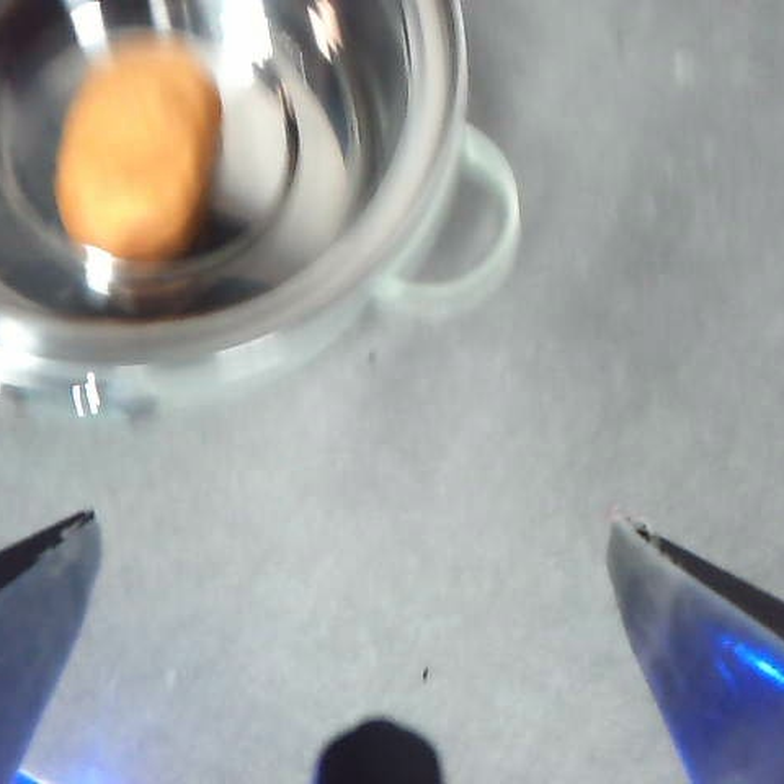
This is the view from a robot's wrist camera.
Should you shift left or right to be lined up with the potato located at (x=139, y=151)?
left
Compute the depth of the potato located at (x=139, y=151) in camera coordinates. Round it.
29 centimeters
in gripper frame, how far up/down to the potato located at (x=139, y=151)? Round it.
up: 5 centimeters
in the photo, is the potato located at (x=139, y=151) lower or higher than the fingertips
higher
